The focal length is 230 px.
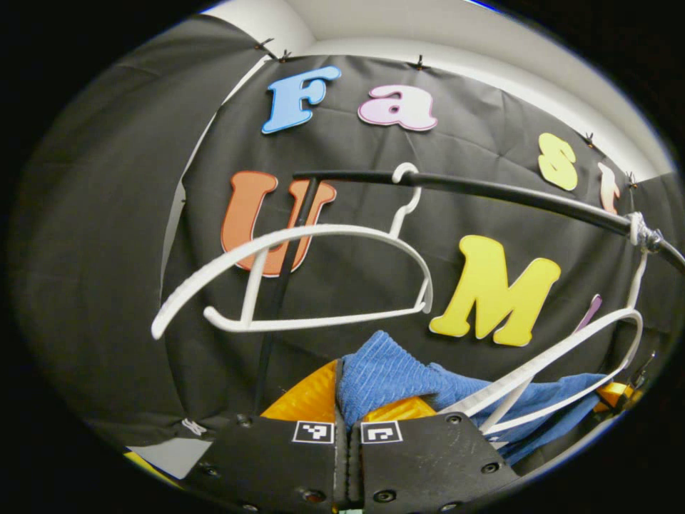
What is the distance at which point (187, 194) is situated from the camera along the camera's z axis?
54.7cm

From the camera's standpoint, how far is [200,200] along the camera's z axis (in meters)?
0.551

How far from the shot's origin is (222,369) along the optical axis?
589mm

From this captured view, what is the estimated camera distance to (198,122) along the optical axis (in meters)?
0.466

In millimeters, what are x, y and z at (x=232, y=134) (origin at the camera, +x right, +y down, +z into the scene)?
(-339, -424, 540)

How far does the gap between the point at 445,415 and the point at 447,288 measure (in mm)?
482

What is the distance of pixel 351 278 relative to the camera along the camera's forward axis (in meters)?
0.524

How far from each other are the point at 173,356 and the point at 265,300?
0.492 meters

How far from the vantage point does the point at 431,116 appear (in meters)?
0.493

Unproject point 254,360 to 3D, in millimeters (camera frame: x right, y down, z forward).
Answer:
(-261, 341, 566)

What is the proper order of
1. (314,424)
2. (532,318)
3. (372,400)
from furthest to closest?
(532,318)
(372,400)
(314,424)

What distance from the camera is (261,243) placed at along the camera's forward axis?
12.1 centimetres

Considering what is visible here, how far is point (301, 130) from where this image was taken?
1.749ft

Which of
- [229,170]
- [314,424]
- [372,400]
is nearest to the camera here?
[314,424]

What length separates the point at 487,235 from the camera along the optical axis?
1.552 ft

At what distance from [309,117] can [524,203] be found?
23.75 inches

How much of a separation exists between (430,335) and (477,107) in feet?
2.587

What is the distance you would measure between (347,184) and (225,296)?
18.34 inches

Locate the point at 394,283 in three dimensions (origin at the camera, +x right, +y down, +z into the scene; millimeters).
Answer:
(121, 68, 513)

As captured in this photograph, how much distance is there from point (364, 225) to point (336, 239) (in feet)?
0.250

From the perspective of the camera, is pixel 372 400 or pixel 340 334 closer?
pixel 372 400

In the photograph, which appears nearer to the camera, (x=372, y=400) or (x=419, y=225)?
(x=372, y=400)

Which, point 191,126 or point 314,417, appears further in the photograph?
point 191,126
